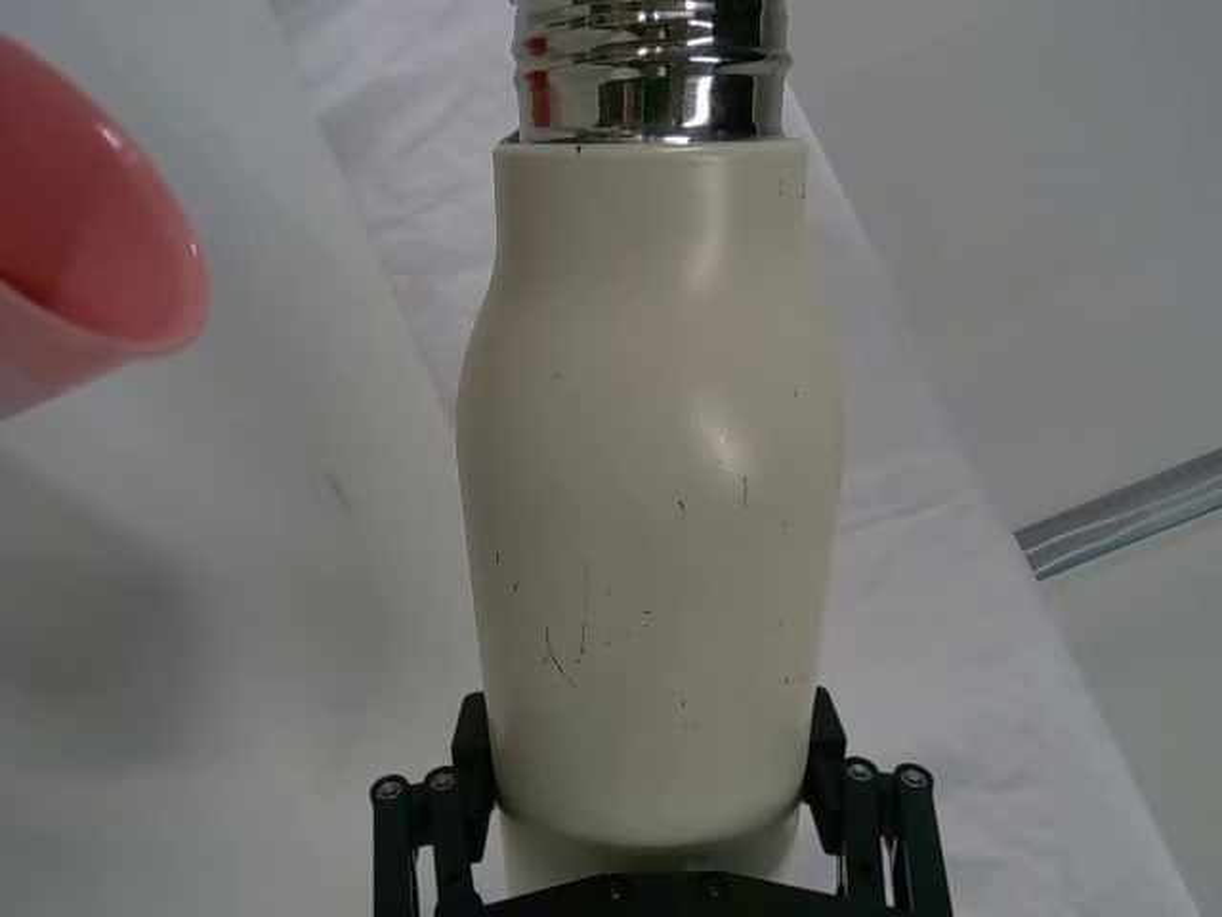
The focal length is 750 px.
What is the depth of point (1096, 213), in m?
0.687
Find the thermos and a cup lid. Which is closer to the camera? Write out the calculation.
Thermos: at (650, 495), depth: about 11.1 cm
Cup lid: at (84, 232), depth: about 16.4 cm
Comparison: 11.1 < 16.4
Answer: thermos
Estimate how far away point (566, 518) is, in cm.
11.5
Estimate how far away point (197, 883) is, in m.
0.194
